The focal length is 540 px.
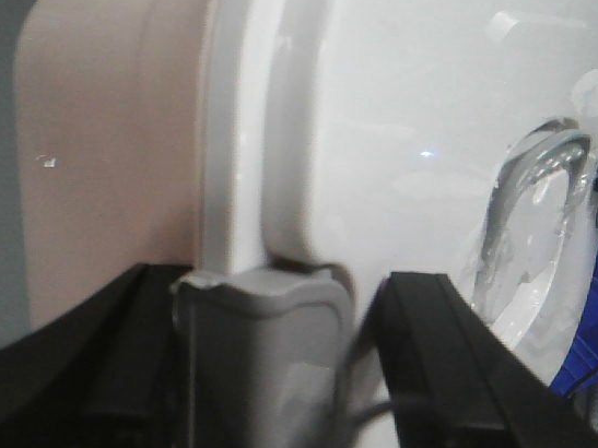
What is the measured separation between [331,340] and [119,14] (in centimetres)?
8.2

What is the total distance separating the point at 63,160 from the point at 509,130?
12.4cm

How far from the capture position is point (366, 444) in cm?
13.3

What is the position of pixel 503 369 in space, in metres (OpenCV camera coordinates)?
(0.030, 0.022, 0.084)

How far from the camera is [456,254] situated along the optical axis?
0.154 m

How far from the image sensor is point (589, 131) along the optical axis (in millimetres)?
209

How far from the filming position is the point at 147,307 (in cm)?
9.6

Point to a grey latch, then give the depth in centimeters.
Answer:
[262,356], 9.1 centimeters

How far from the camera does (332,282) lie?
0.100m

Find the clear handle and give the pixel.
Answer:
[540, 185]

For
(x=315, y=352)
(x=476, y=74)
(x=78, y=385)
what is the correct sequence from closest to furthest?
1. (x=78, y=385)
2. (x=315, y=352)
3. (x=476, y=74)

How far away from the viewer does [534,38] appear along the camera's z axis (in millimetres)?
153

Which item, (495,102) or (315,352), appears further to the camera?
(495,102)

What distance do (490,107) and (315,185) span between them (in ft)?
0.240

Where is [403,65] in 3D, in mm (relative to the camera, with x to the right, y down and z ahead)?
(21, -32, 107)

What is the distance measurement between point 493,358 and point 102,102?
9.5 centimetres

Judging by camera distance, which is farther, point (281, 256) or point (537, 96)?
point (537, 96)

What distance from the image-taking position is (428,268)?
139mm

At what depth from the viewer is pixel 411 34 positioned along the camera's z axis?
0.347ft
